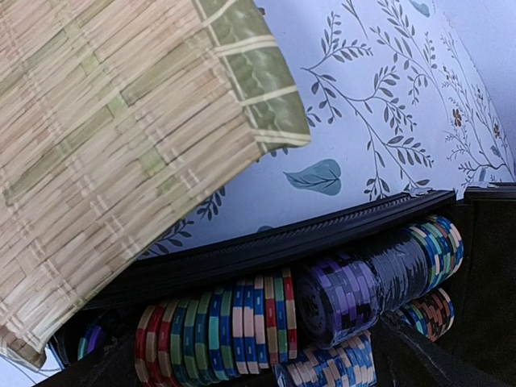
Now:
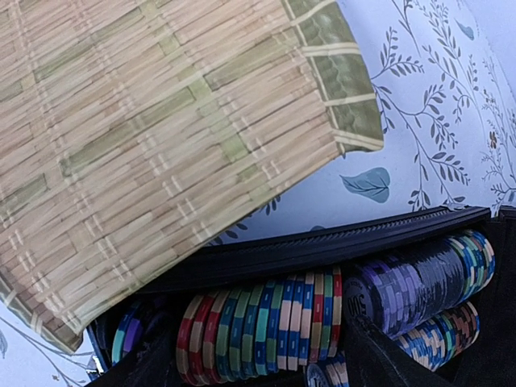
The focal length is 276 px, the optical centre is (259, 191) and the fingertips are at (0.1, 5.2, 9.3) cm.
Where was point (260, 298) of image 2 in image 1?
[209, 306]
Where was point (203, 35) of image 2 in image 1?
[120, 50]
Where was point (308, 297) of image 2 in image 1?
[258, 302]
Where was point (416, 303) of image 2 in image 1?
[371, 302]
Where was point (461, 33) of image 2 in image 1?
[415, 11]
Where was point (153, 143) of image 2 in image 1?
[79, 165]
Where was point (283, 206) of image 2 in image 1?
[224, 210]
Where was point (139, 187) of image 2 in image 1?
[71, 209]
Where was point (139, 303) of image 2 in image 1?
[103, 313]
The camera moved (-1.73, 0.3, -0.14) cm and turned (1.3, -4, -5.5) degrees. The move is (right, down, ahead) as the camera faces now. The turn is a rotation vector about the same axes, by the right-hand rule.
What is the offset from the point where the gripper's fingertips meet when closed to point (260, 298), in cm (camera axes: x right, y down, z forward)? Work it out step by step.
Same point in image 1: (209, 306)
Lens distortion: too large to triangulate
Depth by eye ≈ 8.8 cm
Right of the camera ≈ 0.0 cm
Down from the camera ≈ 3.6 cm
From the fingertips = (right, down, depth) - fingertips = (0.0, 3.6, 8.8) - (0.1, 5.2, 9.3) = (-0.1, -1.6, -0.5) cm
Would the fingertips close on that exact spot? maybe
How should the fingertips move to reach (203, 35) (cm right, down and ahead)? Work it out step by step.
Same point in image 1: (120, 50)
Lens distortion: too large to triangulate
Depth by eye ≈ 7.9 cm
Right of the camera ≈ -1.8 cm
Down from the camera ≈ -5.1 cm
From the fingertips = (right, down, depth) - fingertips = (-1.8, -5.1, 7.9) - (0.1, 5.2, 9.3) = (-1.9, -10.3, -1.4) cm
Would the fingertips close on that exact spot? no
